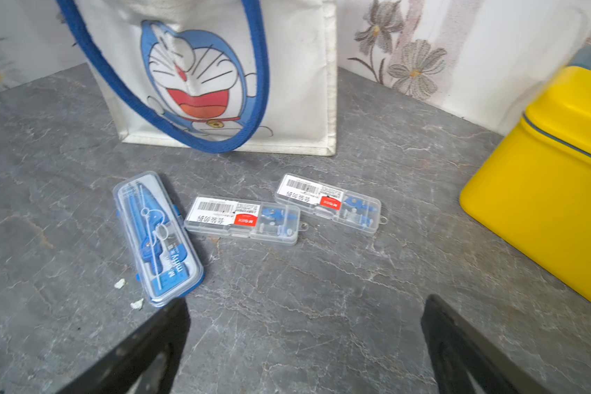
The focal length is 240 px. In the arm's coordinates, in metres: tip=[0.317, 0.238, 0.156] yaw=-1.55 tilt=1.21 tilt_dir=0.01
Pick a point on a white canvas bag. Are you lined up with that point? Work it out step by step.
White canvas bag: at (287, 84)
Going straight down, the gripper lands at: (297, 364)
Offset right in the picture ~ -0.017 m
Offset up in the picture ~ 0.222 m
Picture right, in the arm's axes = (cos(yaw), sin(yaw)) = (cos(-1.55), sin(-1.55)) = (0.021, -1.000)
Picture up, in the arm's axes = (-sin(yaw), cos(yaw)) = (1.000, 0.021)
Move = offset right * picture right + offset up * picture up = -0.017 * (0.021, -1.000) + 0.222 * (1.000, 0.021) = (0.222, 0.022) m
Goal = tip + move = (0.317, 0.238) + (0.222, 0.022) = (0.539, 0.260) m
Distance to move = sqrt(0.222**2 + 0.022**2) = 0.223 m
Lined up (within 0.02 m)? 0.223 >= 0.02, so no
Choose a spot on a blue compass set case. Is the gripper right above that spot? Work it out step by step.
Blue compass set case: at (157, 236)
Going straight down, the gripper lands at: (297, 364)
Offset right in the picture ~ -0.152 m
Offset up in the picture ~ 0.099 m
Picture right, in the arm's axes = (cos(yaw), sin(yaw)) = (cos(-1.55), sin(-1.55)) = (0.021, -1.000)
Picture up, in the arm's axes = (-sin(yaw), cos(yaw)) = (1.000, 0.021)
Move = offset right * picture right + offset up * picture up = -0.152 * (0.021, -1.000) + 0.099 * (1.000, 0.021) = (0.096, 0.154) m
Goal = tip + move = (0.317, 0.238) + (0.096, 0.154) = (0.413, 0.392) m
Distance to move = sqrt(0.096**2 + 0.154**2) = 0.181 m
Lined up (within 0.02 m)? 0.181 >= 0.02, so no
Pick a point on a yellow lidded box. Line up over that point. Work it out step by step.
Yellow lidded box: at (558, 193)
Going straight down, the gripper lands at: (297, 364)
Offset right in the picture ~ 0.221 m
Offset up in the picture ~ 0.104 m
Picture right, in the arm's axes = (cos(yaw), sin(yaw)) = (cos(-1.55), sin(-1.55)) = (0.021, -1.000)
Picture up, in the arm's axes = (-sin(yaw), cos(yaw)) = (1.000, 0.021)
Move = offset right * picture right + offset up * picture up = 0.221 * (0.021, -1.000) + 0.104 * (1.000, 0.021) = (0.109, -0.219) m
Goal = tip + move = (0.317, 0.238) + (0.109, -0.219) = (0.426, 0.019) m
Distance to move = sqrt(0.109**2 + (-0.219)**2) = 0.245 m
Lined up before the move (within 0.02 m)? 0.245 >= 0.02, so no
